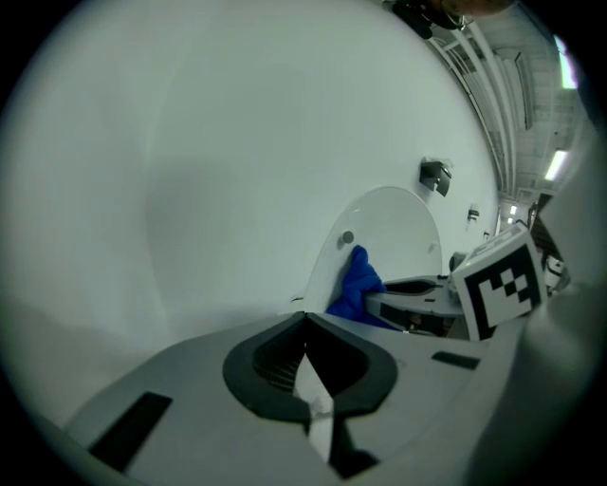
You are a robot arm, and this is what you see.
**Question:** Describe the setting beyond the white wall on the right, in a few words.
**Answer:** Indoor room with ceiling lights

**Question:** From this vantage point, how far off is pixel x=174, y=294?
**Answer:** approximately 0.368 metres

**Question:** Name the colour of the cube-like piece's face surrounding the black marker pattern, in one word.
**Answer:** White

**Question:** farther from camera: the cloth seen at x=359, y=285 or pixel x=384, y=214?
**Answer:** pixel x=384, y=214

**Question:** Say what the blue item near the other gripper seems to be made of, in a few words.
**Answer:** Soft fabric

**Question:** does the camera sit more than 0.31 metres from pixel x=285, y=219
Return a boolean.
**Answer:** true

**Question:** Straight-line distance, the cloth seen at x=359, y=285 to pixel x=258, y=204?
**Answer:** approximately 0.336 metres

